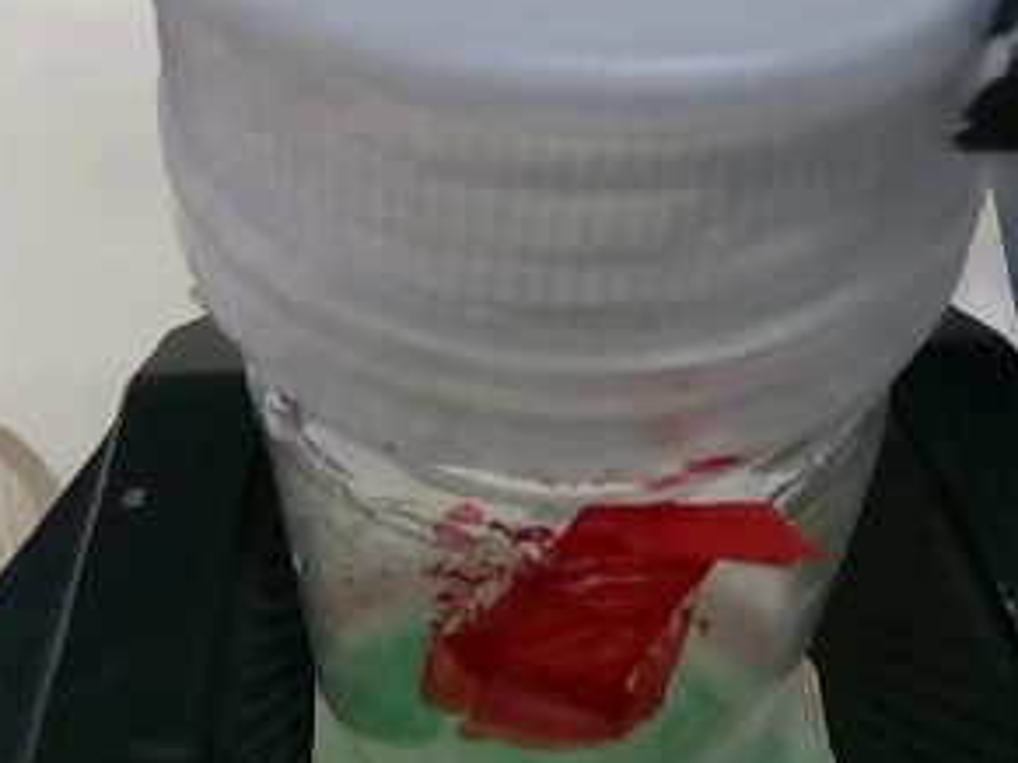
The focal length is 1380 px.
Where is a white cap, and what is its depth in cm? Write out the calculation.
Location: (624, 204)
Opposite edges: (160, 5), (951, 133)
Size in the image = √((951 - 160)² + (133 - 5)²) = 801 px
True size ≈ 3.2 cm
Distance = focal length × true size / size in the image = 1380 × 3.2 / 801 = 5.5 cm
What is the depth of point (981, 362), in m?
0.071
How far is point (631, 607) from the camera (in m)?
0.063
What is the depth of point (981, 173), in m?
0.057
